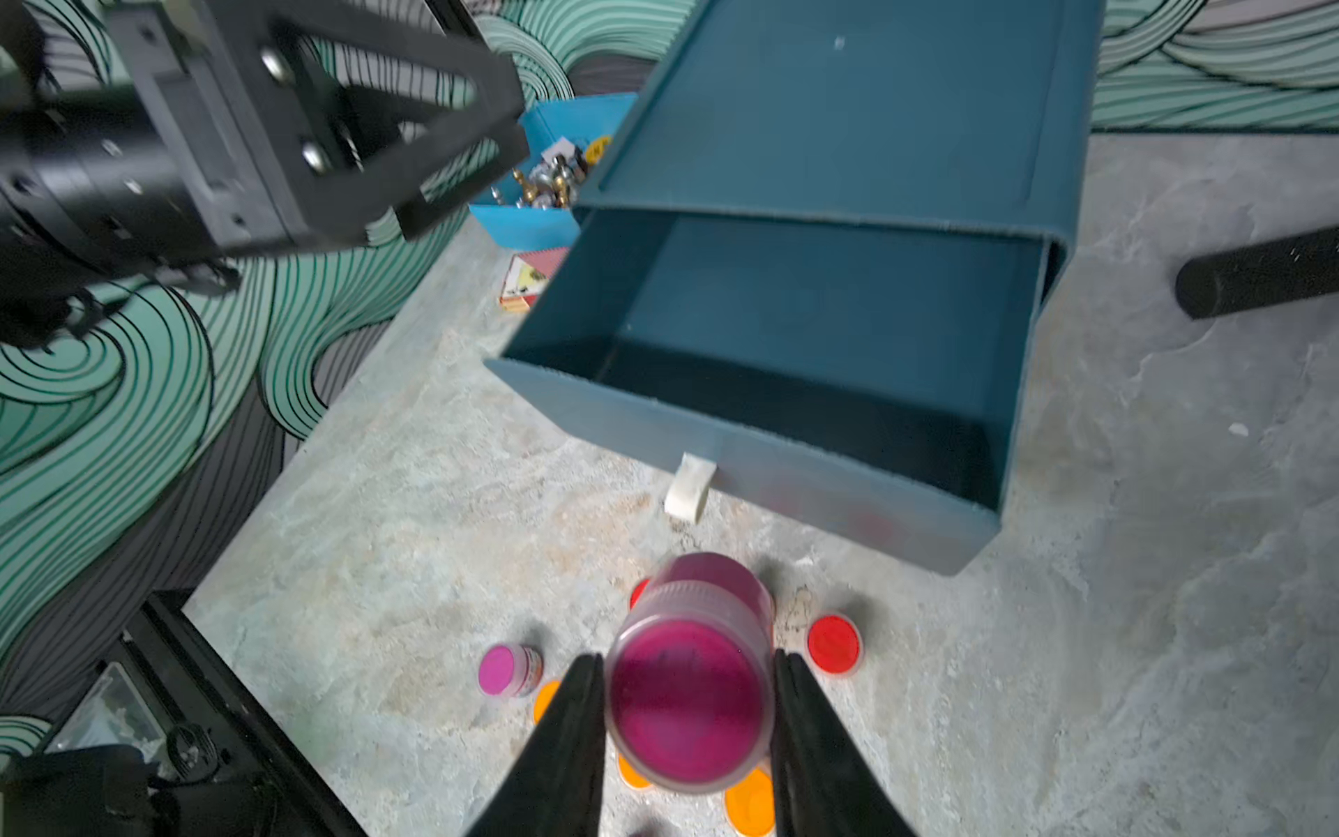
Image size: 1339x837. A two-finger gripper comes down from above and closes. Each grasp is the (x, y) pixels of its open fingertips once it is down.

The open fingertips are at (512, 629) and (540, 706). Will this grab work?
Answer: Yes

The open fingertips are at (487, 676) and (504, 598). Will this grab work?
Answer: No

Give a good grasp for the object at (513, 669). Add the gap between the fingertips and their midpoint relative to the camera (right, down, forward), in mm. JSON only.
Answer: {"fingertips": [[511, 714], [527, 629]], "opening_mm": 52, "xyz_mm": [-118, 177, 347]}

